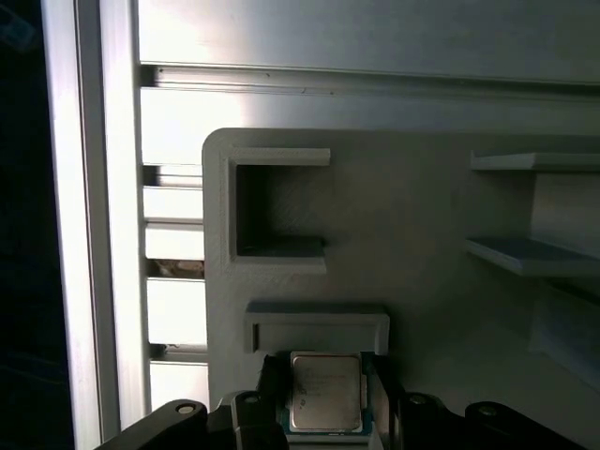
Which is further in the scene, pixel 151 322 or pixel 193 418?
pixel 151 322

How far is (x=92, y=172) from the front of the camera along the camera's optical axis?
0.155 metres

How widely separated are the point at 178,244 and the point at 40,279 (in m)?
1.087

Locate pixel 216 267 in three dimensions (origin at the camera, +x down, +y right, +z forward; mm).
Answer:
(16, -35, 156)

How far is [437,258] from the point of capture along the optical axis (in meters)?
0.156

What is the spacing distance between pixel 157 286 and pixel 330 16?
0.134m

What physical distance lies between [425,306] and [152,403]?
135 mm

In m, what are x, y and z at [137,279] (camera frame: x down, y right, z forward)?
(0.022, -0.073, 0.164)

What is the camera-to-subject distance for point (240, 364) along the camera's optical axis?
160mm

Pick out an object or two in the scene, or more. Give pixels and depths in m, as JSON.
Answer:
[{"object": "pale grey printed fixture plate", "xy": [422, 281], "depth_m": 0.158}, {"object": "low raised ridge", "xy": [319, 322], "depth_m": 0.150}]

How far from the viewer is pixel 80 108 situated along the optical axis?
0.489 feet

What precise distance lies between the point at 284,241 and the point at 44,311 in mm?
1162

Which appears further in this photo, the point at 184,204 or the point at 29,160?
the point at 29,160

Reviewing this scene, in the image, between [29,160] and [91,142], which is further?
[29,160]

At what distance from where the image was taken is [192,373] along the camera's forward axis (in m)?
0.172

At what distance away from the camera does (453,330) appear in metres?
0.162

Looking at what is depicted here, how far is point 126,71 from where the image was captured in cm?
14.8

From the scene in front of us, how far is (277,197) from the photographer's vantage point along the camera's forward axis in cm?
15.1
